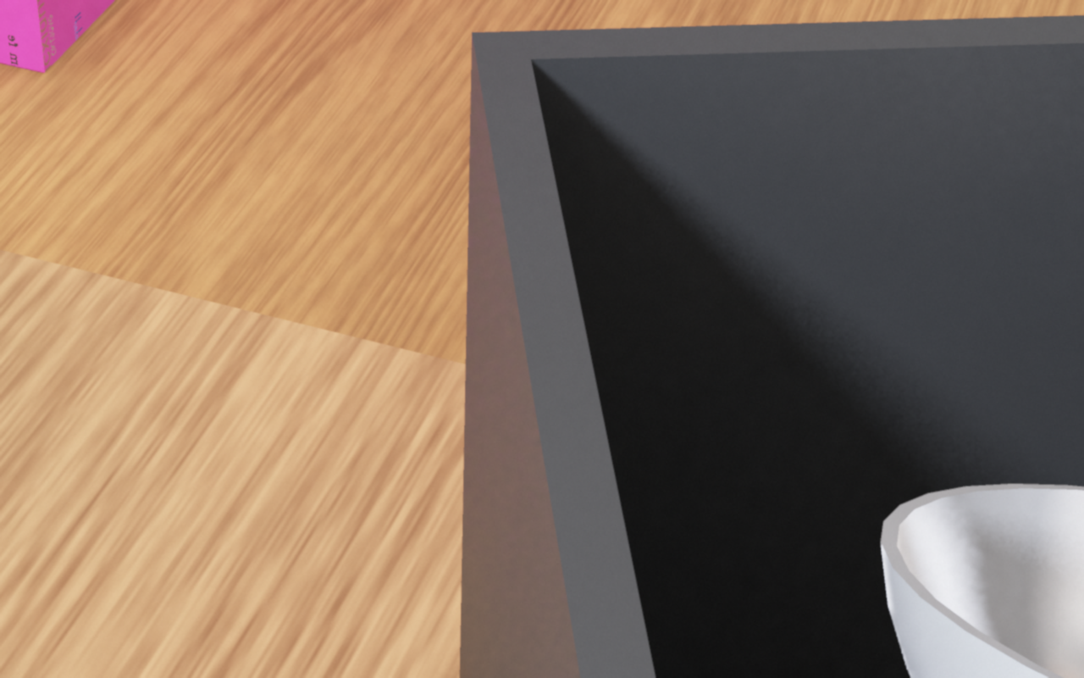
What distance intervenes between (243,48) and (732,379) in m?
1.647

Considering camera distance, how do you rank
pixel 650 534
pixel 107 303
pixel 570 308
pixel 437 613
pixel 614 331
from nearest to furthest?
pixel 570 308 < pixel 614 331 < pixel 650 534 < pixel 437 613 < pixel 107 303

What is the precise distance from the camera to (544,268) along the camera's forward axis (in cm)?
47.4

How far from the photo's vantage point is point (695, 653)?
0.661 m

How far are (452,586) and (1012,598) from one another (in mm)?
258

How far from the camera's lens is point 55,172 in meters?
2.028

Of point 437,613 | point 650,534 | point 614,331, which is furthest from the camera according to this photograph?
point 437,613

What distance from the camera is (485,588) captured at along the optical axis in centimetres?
57.0

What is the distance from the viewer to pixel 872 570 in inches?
25.54

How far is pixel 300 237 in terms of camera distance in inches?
77.44

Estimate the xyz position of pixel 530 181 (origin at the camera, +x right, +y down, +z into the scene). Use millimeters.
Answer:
(-2, -33, 498)

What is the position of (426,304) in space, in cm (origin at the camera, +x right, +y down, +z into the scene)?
(-9.2, -2.7, 190.2)

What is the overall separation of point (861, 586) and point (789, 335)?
3.68 inches

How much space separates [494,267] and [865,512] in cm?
16.7

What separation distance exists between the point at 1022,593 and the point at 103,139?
5.455 feet

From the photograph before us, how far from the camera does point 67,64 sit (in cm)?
216.1

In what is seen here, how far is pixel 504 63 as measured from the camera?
53.4 centimetres

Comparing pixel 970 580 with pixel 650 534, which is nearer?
pixel 970 580

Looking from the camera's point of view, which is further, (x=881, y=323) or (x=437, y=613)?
(x=437, y=613)

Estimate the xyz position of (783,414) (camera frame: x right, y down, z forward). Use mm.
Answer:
(62, 19, 610)

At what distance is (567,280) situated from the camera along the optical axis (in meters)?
0.471

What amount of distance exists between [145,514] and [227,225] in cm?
125.8
